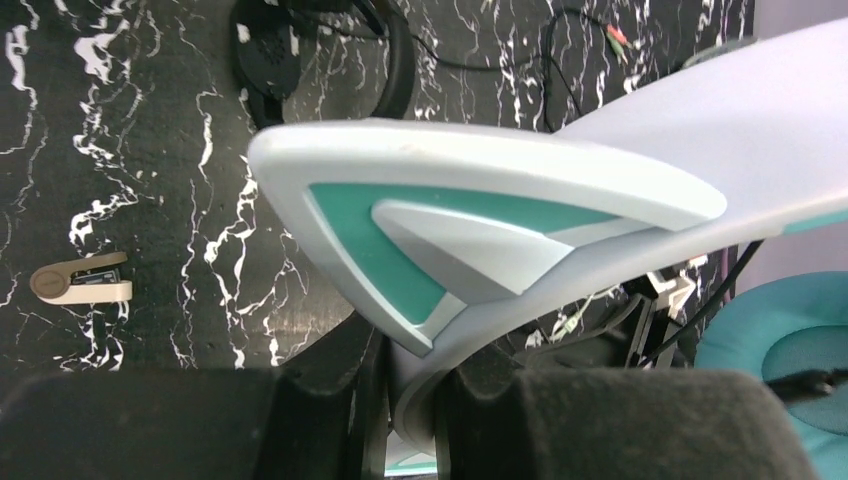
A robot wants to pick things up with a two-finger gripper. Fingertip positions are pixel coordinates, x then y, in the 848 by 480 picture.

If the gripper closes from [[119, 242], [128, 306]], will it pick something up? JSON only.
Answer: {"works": true}

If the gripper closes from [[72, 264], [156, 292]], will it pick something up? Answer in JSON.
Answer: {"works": false, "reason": "finger_hits_object"}

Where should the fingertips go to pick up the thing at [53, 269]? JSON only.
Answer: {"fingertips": [[81, 245], [96, 312]]}

